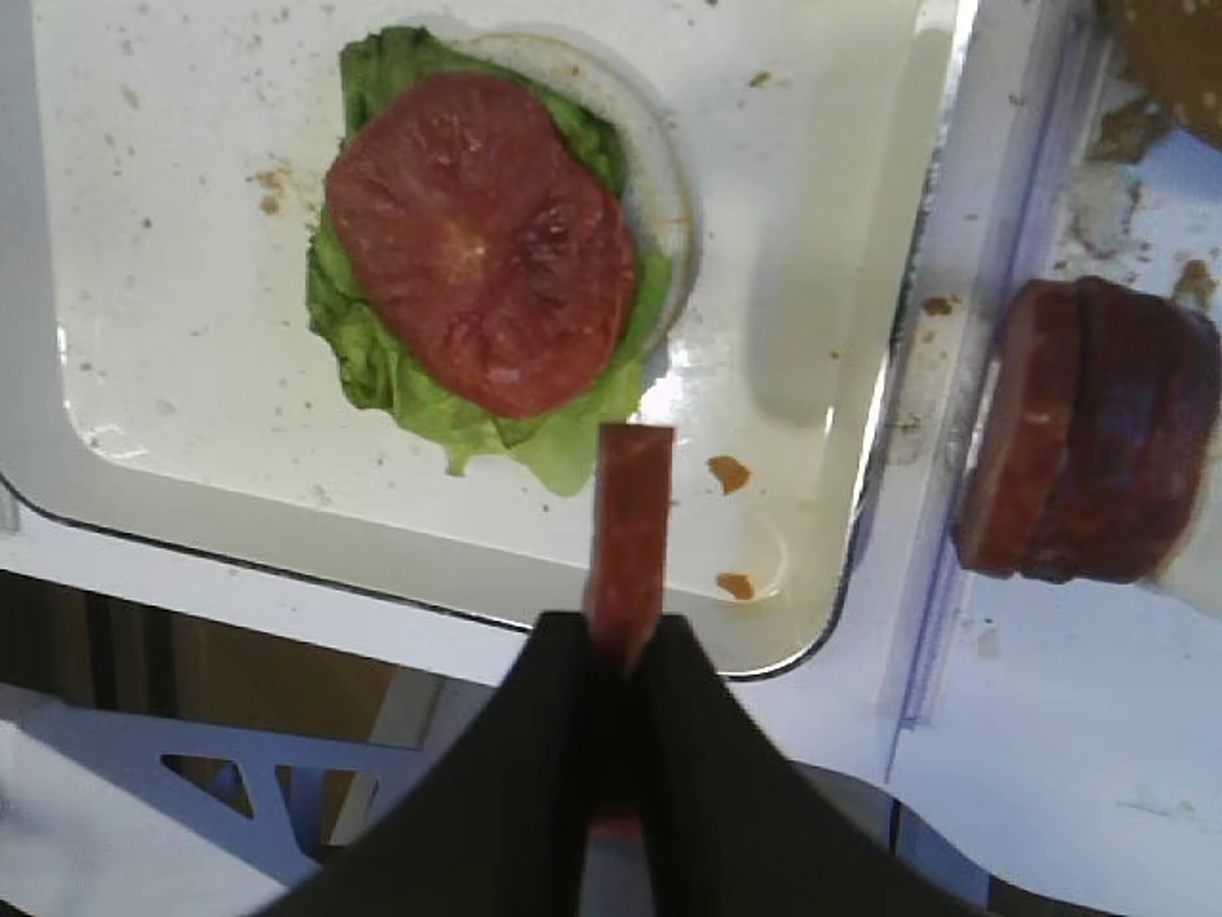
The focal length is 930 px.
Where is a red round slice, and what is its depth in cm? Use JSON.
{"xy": [489, 249], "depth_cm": 21.8}
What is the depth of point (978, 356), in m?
0.231
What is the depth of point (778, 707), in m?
0.274
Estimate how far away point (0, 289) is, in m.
0.270
